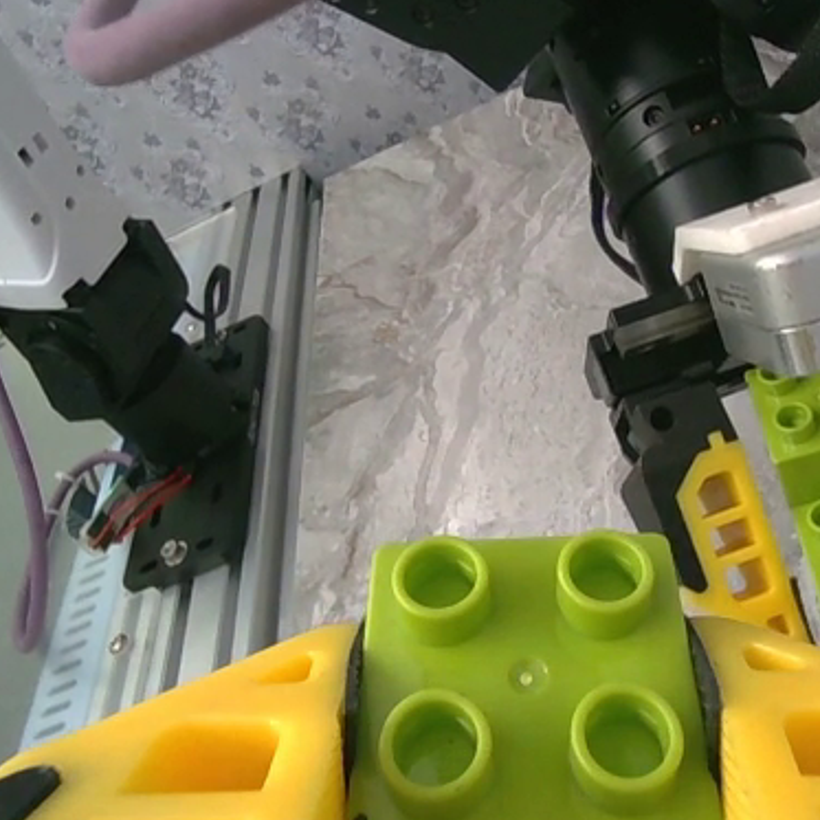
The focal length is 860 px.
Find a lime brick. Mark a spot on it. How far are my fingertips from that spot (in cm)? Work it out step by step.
Where the fingertips would meet: at (529, 668), depth: about 9.3 cm
Lime brick: at (528, 733), depth: about 7.6 cm
Ahead = object depth - fingertip depth = 7.6 - 9.3 = -1.7 cm
Right of the fingertips: about 0.0 cm
Down from the fingertips: about -0.1 cm
Total distance = sqrt(ahead^2 + right^2 + down^2) = sqrt((-1.7)^2 + 0.0^2 + (-0.1)^2) = 1.7 cm
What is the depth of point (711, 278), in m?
0.190
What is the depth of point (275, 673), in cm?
8.1
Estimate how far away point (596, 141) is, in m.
0.251
